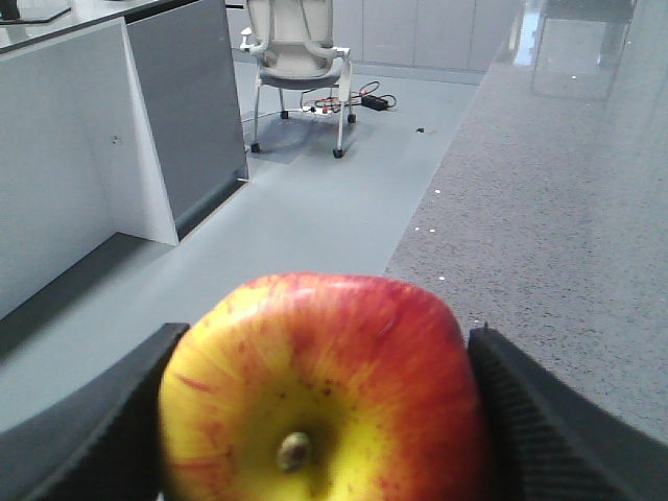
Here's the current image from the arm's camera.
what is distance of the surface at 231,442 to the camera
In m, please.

Estimated at 0.09 metres.

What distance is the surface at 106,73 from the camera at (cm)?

Roughly 185 centimetres from the viewpoint.

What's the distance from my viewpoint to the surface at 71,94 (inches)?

Somewhere near 77 inches.

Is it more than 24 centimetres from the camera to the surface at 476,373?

no

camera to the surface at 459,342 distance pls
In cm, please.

The surface at 459,342 sits about 10 centimetres away.

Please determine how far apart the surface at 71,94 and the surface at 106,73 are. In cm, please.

~21 centimetres

